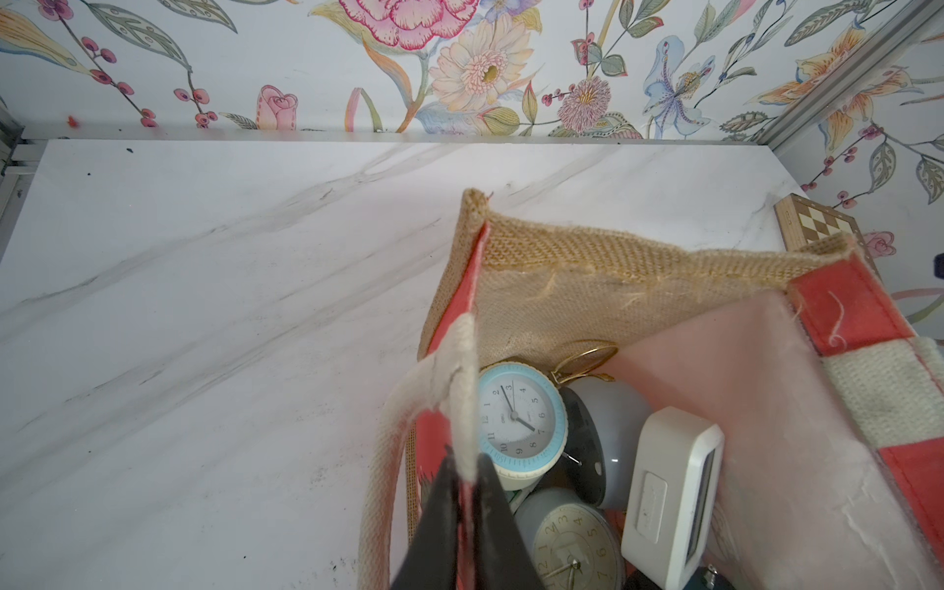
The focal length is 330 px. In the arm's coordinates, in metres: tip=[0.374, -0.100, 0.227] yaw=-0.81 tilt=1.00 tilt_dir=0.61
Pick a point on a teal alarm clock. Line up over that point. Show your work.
Teal alarm clock: pixel (522, 428)
Spot straight below the gripper: (412, 484)
Error right in the image ≈ 0.071 m
Error up in the image ≈ 0.032 m
Image right, in the arm's axes = (cos(yaw), sin(yaw)) = (cos(-0.81), sin(-0.81)) = (0.689, -0.724)
Image up, in the arm's axes = (-sin(yaw), cos(yaw)) = (0.724, 0.689)
Move = error right * image right + error up * image up = 0.071 * (0.689, -0.724) + 0.032 * (0.724, 0.689) = (0.072, -0.029) m
New position = tip + move = (0.374, -0.100) + (0.072, -0.029) = (0.446, -0.129) m
Distance to move = sqrt(0.072^2 + (-0.029)^2) = 0.078 m
Lined up before moving (within 0.02 m)? 0.078 >= 0.02, so no
